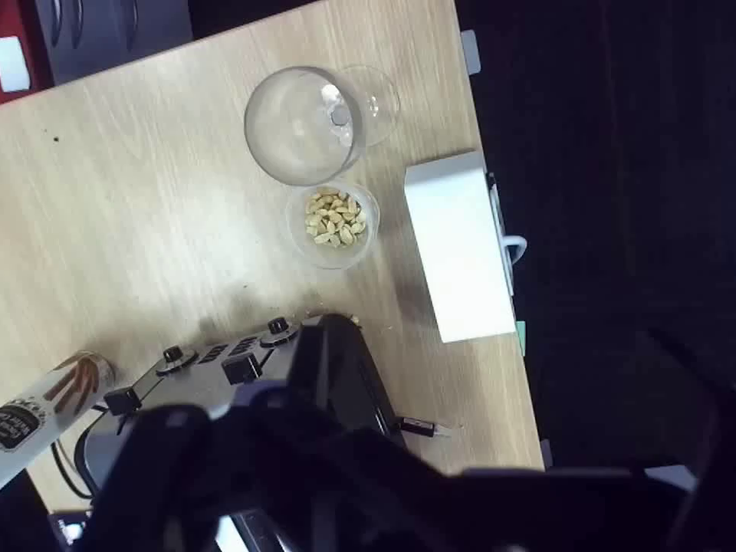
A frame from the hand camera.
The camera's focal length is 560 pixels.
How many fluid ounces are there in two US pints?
32 US fluid ounces

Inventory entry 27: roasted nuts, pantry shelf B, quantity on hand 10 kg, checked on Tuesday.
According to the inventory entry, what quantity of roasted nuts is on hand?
10 kg

I'm wondering how far the surface at <564, 520> is from the surface at <461, 231>. In inches, please. Use a full sentence.
As the crow flies, the surface at <461, 231> to the surface at <564, 520> is 18.3 inches.

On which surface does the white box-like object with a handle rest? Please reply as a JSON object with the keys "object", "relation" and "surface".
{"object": "white box-like object", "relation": "on", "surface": "light wooden tabletop"}

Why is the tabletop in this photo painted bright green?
The tabletop is not bright green; it has a light, wood-grained surface.

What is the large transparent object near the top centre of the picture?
It is a clear stemmed drinking glass with a rounded bowl.

How far is the bowl at <329, 257> from me, looking through this camera in inches? Use a full sentence.
Looking through the camera, the bowl at <329, 257> is about 24.9 inches away.

how far is it the surface at <389, 221> to the bowl at <329, 257>
In inches, please. Use a full sentence.
The straight-line distance between the surface at <389, 221> and the bowl at <329, 257> is 3.2 inches.

